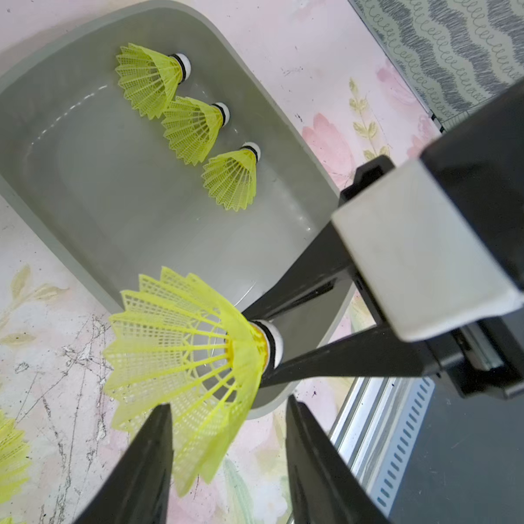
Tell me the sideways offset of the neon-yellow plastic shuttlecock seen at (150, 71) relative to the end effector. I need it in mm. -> 83 mm left or so.
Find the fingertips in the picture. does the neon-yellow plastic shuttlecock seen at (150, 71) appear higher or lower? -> The neon-yellow plastic shuttlecock seen at (150, 71) is higher in the picture.
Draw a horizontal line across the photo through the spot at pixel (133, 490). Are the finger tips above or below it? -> The finger tips appear above the spot at pixel (133, 490) in the photo.
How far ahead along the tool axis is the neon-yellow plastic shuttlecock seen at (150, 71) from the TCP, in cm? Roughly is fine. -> Roughly 29 cm ahead of the tips.
